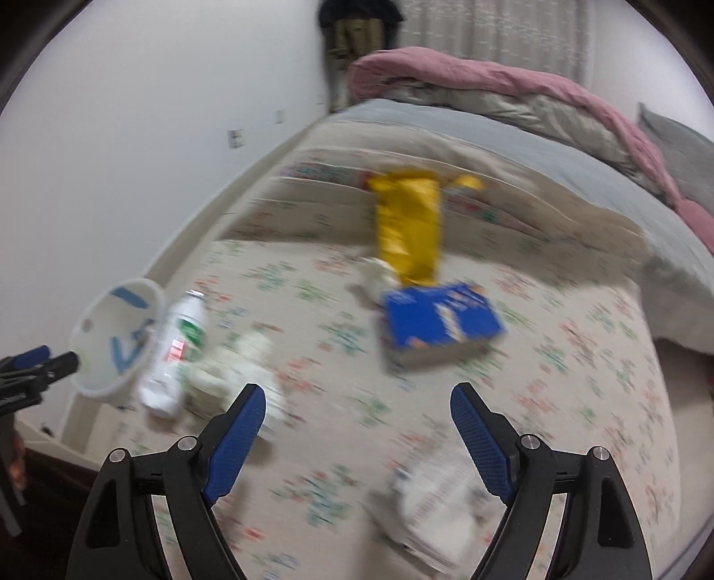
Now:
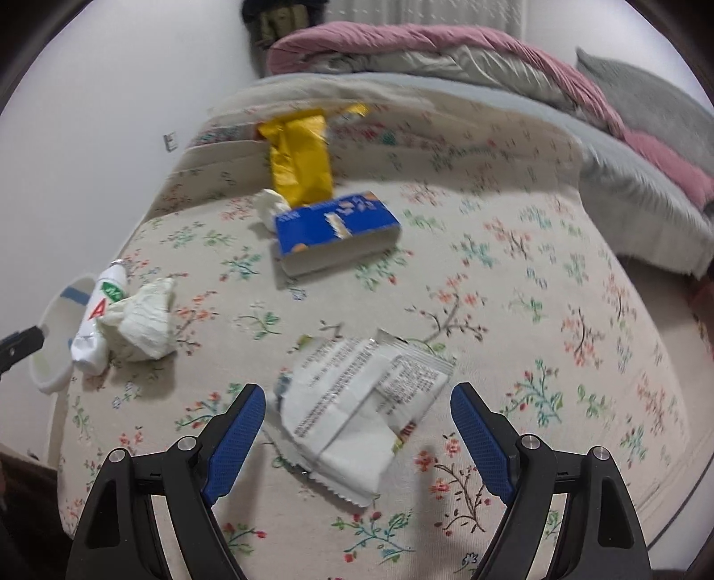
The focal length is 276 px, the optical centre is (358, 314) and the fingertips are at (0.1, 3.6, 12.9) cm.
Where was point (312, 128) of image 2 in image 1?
[426, 196]
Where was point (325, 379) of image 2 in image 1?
[434, 478]
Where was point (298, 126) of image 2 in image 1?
[412, 189]
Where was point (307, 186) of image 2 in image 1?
[416, 261]
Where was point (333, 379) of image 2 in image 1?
[439, 479]
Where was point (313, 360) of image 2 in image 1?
[422, 459]
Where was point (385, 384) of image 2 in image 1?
[477, 484]
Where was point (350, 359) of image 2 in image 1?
[454, 462]
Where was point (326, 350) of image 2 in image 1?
[433, 450]
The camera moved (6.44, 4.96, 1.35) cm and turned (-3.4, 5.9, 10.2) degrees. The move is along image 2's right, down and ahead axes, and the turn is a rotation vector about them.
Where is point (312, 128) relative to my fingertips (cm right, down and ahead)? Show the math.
Match in image 1: (426, 196)
Lens distortion: too large to triangulate
Depth by eye ≈ 23.1 cm
Right of the camera ≈ -4.7 cm
Down from the camera ≈ -18.9 cm
Offset = (right, down, depth) - fingertips = (-4.7, -18.9, 23.1) - (0.1, 3.6, 12.9) = (-4.8, -22.5, 10.2) cm
If I closed now, would that point be between the fingertips? no
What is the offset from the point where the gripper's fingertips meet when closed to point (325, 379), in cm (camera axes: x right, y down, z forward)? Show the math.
Match in image 1: (434, 478)
Lens distortion: too large to triangulate
Depth by eye ≈ 13.7 cm
Right of the camera = (x - centre x) × depth / focal length = (325 - 358) × 13.7 / 276 = -1.6 cm
Down from the camera = (y - centre y) × depth / focal length = (379 - 314) × 13.7 / 276 = 3.2 cm
Offset = (right, down, depth) - fingertips = (-1.6, 3.2, 13.7) - (0.1, 3.6, 12.9) = (-1.7, -0.4, 0.8) cm
If I closed now, would that point be between the fingertips? maybe
